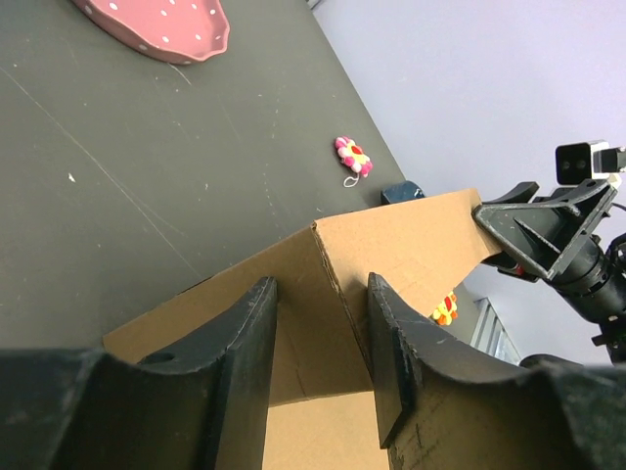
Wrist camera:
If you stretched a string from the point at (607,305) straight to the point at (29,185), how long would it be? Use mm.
My estimate is 494 mm.
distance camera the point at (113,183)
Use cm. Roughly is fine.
It's 28 cm away.
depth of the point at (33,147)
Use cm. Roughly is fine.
Roughly 25 cm from the viewpoint.
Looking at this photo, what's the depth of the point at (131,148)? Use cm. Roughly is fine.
31 cm or so.
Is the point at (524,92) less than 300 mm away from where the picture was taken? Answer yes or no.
no
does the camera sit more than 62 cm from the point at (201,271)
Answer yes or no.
no
